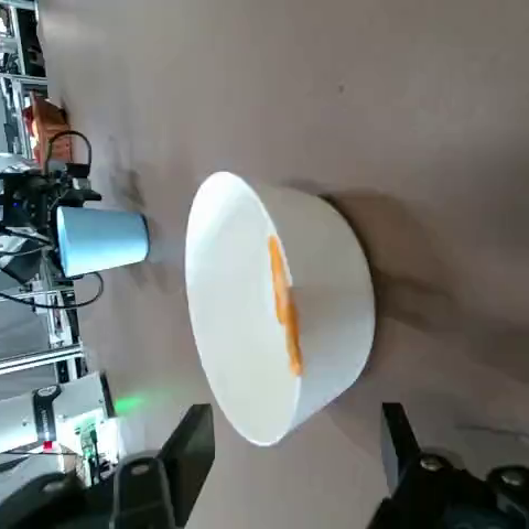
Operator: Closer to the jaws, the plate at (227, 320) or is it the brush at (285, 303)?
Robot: the brush
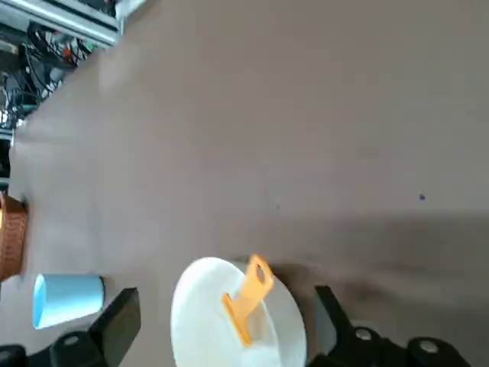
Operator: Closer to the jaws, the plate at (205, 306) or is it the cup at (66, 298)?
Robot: the plate
